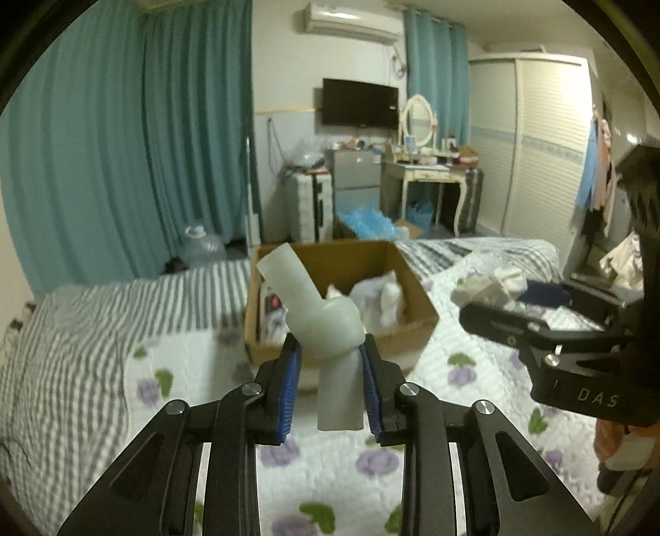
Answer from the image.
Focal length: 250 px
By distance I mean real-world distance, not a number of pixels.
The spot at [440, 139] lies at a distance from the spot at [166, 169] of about 255.3 centimetres.
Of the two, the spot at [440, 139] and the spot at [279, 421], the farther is the spot at [440, 139].
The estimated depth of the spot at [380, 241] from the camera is 40.3 centimetres.
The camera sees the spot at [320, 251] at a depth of 39.1 centimetres.
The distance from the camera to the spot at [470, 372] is 32.0 centimetres.
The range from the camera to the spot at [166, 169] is 162.8 centimetres.
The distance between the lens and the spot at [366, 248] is 40.5 centimetres.
